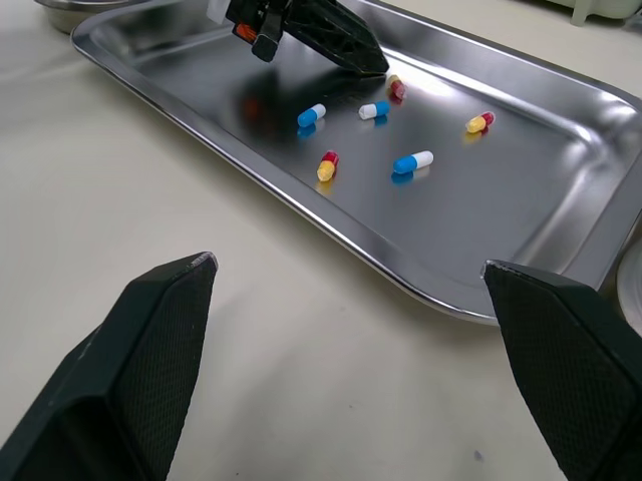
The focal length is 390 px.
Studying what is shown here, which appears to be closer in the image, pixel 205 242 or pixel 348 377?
pixel 348 377

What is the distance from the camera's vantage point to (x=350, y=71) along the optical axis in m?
0.271

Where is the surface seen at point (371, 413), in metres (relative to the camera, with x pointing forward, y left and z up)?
(0.115, -0.015, -0.050)

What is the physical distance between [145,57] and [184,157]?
0.116 meters

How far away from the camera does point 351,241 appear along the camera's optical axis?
13.4 centimetres

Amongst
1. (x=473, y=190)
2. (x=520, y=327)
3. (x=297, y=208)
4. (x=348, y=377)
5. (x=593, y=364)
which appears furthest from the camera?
(x=473, y=190)

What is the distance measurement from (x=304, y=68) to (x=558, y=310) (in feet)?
0.806

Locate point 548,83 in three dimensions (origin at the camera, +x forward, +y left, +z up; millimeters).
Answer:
(243, -145, 102)

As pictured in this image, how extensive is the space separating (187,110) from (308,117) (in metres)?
0.065

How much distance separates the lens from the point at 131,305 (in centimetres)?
6.7

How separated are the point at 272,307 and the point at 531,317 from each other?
0.083 meters

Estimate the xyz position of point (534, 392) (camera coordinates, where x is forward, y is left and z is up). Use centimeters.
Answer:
(8.0, -4.4, -3.1)

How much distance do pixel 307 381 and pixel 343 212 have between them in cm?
6.0

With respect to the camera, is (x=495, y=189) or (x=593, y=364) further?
(x=495, y=189)

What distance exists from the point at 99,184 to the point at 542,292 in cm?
17.3

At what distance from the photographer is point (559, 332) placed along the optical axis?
7.1cm

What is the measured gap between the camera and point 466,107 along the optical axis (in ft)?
0.833

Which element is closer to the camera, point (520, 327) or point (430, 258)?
point (520, 327)

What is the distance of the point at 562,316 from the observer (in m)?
0.070

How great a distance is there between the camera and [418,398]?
0.390ft

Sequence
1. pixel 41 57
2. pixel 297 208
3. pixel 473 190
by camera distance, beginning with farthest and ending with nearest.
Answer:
pixel 41 57 > pixel 473 190 > pixel 297 208

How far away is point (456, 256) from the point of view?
16.2cm

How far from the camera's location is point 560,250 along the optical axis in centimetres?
16.5
